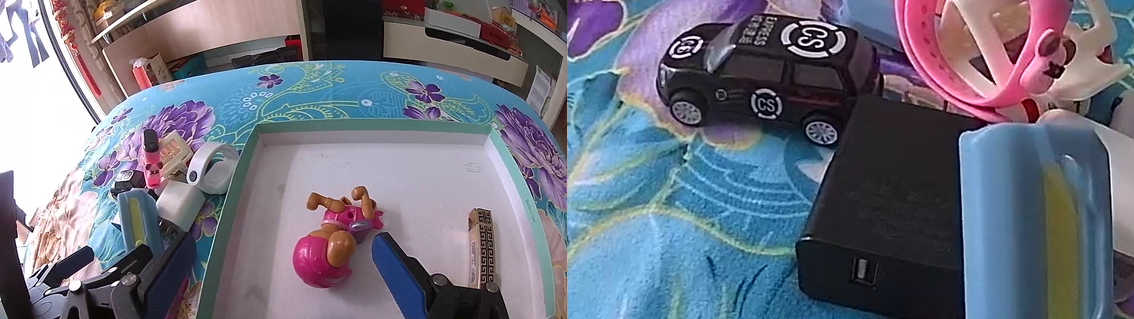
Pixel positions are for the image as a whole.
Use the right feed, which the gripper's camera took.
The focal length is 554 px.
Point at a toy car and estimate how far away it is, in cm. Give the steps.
Pixel: (772, 83)
Opposite edges: (761, 126), (779, 13)
Apparent size = √((779 − 761)² + (126 − 13)²) = 114 px
Actual size ≈ 3.6 cm
Depth = focal length × actual size / apparent size = 554 × 3.6 / 114 = 17.5 cm
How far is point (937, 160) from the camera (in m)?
0.141
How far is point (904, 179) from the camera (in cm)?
13.6
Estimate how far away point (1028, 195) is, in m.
0.108
